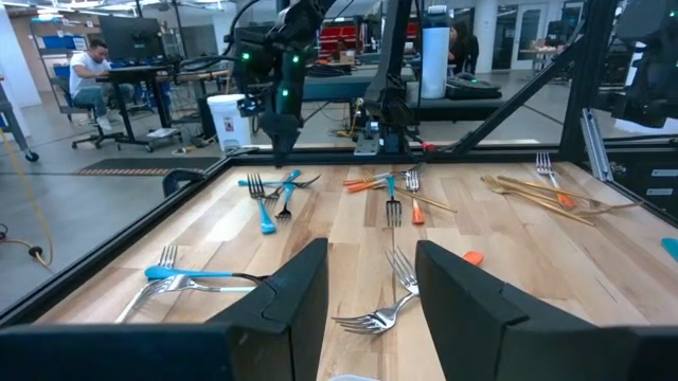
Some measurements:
Q: Need depth of the surface at (451,166) from the camera. In metres, please.
A: 0.71 metres
Q: Distance from camera: which is greater, the surface at (608,266) or the surface at (25,75)?
A: the surface at (25,75)
Q: Estimate the distance from the camera to the surface at (92,135). In metres, please.
A: 4.42 metres
Q: Depth estimate for the surface at (85,279), please. In metres, please.
A: 0.40 metres
Q: Is the separation between the surface at (112,24) and the camera under 2.2 metres?
A: no
